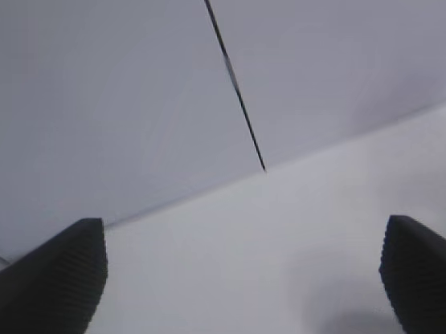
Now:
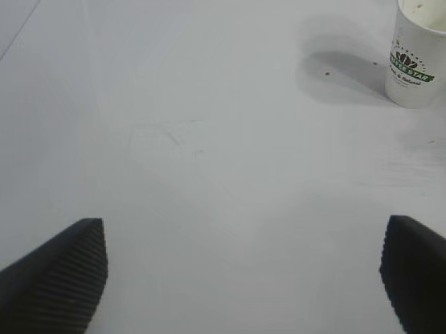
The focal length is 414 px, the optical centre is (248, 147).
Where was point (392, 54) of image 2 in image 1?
hidden
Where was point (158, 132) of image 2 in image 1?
out of view
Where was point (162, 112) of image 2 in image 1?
out of view
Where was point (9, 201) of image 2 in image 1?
out of view
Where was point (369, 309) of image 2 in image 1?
out of view
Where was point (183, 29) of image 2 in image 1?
[150, 331]
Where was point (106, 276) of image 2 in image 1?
on the gripper
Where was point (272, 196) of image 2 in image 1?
out of view
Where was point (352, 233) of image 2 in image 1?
out of view
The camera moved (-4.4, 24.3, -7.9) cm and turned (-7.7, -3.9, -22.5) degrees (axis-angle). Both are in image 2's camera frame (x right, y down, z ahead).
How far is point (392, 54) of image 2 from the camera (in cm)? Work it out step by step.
Same point in image 1: hidden, so can't triangulate
Depth by eye ≈ 43.2 cm
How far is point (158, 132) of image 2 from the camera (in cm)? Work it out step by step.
Same point in image 1: out of view, so can't triangulate
Depth by eye ≈ 45.2 cm
